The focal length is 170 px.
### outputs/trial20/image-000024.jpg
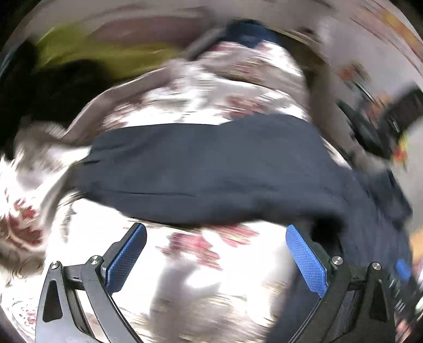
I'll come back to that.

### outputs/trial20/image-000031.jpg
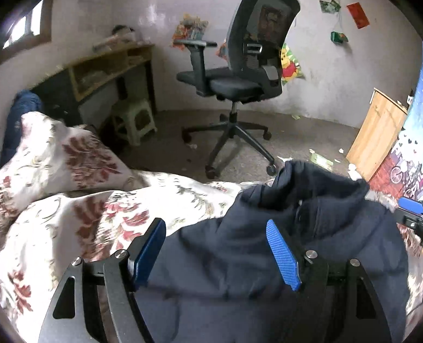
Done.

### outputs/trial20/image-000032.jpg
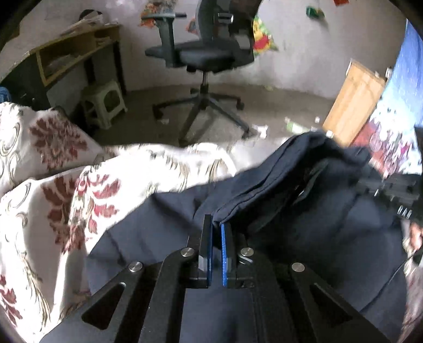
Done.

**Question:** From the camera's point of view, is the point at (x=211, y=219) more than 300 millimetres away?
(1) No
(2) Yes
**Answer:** (1)

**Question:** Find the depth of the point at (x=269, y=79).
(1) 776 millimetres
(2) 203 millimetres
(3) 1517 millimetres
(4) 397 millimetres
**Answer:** (3)

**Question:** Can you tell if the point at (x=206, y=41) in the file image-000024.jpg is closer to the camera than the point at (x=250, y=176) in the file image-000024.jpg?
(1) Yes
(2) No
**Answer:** (2)

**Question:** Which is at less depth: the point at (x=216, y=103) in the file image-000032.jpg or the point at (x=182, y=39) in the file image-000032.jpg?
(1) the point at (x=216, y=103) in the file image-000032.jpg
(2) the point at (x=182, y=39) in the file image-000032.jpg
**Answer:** (1)

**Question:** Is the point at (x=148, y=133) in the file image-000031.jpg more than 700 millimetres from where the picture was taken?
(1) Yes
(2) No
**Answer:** (1)

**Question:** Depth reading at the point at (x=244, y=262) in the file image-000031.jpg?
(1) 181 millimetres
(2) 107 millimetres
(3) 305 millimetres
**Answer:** (1)

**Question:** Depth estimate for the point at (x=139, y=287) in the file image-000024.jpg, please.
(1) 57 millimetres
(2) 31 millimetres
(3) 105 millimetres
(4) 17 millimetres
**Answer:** (3)

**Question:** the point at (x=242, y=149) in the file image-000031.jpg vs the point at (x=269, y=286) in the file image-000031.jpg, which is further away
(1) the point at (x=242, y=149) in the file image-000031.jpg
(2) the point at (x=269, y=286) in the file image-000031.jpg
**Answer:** (1)

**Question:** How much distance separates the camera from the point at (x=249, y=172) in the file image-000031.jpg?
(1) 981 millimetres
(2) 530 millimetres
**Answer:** (1)

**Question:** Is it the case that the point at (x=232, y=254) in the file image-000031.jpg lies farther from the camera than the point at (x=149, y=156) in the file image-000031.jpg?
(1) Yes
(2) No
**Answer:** (2)

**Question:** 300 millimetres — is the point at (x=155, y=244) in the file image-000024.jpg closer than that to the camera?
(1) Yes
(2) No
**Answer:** (1)

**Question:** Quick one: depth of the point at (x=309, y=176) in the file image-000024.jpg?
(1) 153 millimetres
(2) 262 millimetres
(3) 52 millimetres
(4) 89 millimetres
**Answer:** (1)

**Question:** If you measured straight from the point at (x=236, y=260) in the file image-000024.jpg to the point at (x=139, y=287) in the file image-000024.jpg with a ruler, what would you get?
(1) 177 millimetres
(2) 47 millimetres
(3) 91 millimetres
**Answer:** (3)

